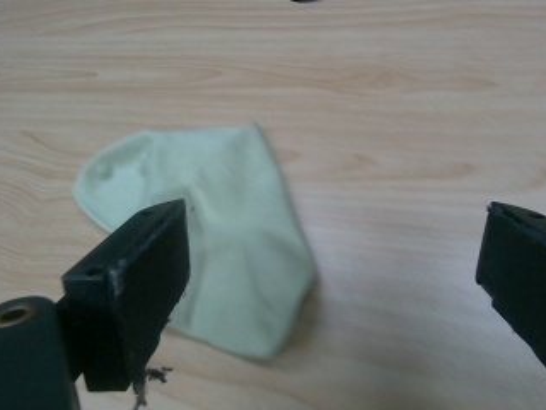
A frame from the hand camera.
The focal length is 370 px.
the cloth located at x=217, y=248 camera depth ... 17.6 centimetres
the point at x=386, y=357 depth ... 13.5 centimetres
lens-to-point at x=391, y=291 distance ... 14.8 centimetres
